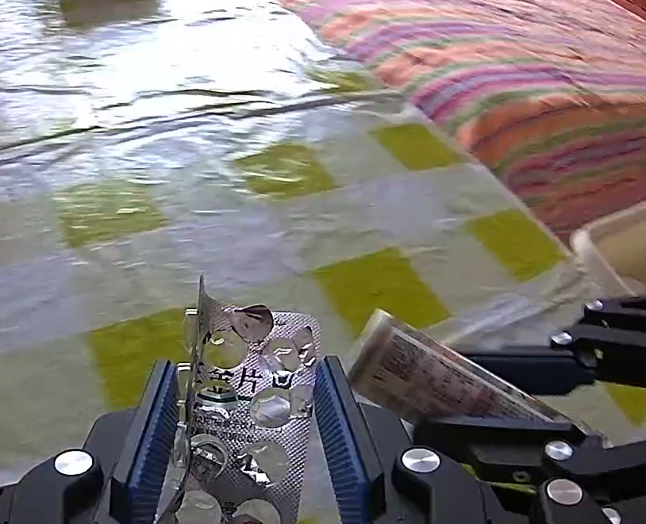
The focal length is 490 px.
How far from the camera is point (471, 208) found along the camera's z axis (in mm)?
312

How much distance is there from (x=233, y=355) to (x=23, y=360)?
11.4 centimetres

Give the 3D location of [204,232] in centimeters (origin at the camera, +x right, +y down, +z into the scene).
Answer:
(-6.2, -1.5, 25.2)

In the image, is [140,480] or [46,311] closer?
[140,480]

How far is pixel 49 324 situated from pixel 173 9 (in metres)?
0.47

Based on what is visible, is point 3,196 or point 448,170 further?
point 448,170

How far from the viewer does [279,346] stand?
0.13m

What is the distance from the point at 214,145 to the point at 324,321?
0.506 ft

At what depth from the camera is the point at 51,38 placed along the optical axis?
0.42 meters

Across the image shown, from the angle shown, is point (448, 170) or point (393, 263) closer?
point (393, 263)

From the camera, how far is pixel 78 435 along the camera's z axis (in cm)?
16.1

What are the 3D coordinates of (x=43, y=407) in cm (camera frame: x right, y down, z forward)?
(-10.9, 6.0, 16.4)

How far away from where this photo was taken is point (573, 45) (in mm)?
735

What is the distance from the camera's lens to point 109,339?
0.19 m

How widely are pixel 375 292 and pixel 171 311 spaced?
10.0 cm

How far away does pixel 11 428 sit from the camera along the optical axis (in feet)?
0.51

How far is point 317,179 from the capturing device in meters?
0.30

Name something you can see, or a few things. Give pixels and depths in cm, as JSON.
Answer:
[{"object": "bottle", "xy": [438, 375], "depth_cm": 13.8}, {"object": "striped quilt", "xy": [525, 74], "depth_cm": 52.0}]
